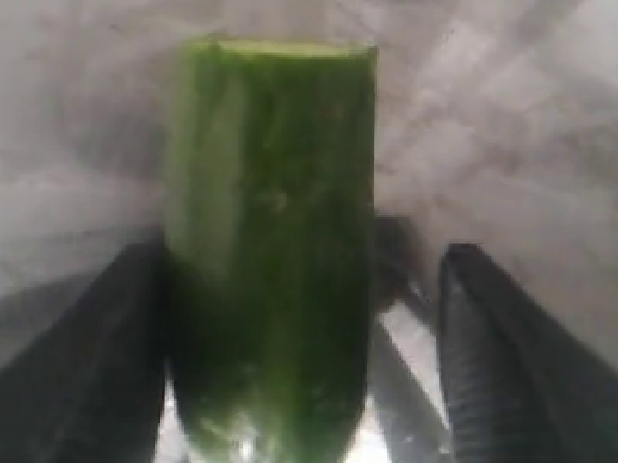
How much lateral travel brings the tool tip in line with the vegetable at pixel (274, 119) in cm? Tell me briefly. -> 0.4 cm left, approximately.
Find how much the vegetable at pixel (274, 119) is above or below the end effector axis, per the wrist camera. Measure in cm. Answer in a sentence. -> Jog 3.5 cm up.
